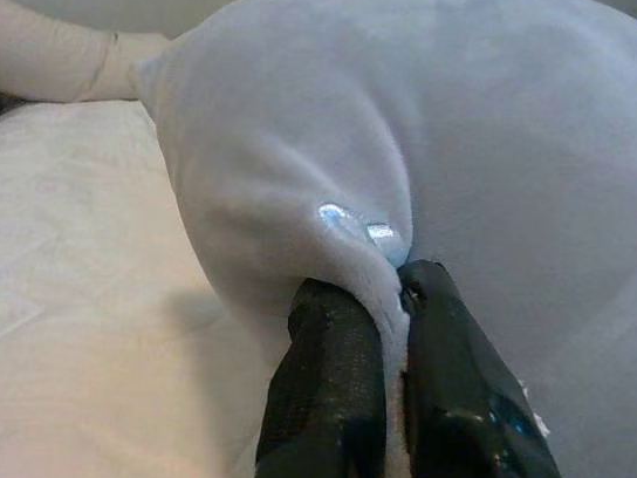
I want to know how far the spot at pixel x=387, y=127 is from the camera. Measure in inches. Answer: It's roughly 4.4 inches from the lens.
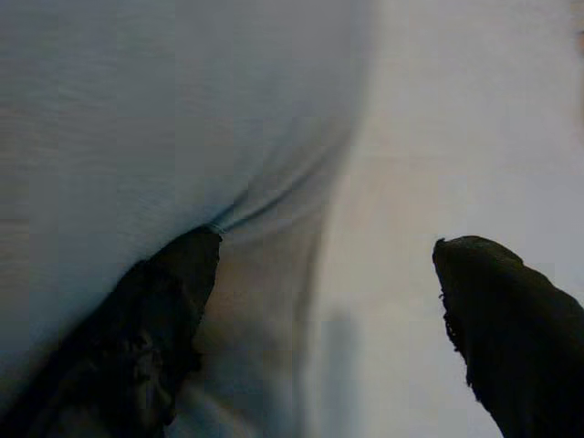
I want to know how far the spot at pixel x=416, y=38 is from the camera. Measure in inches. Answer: It's roughly 12.3 inches from the lens.
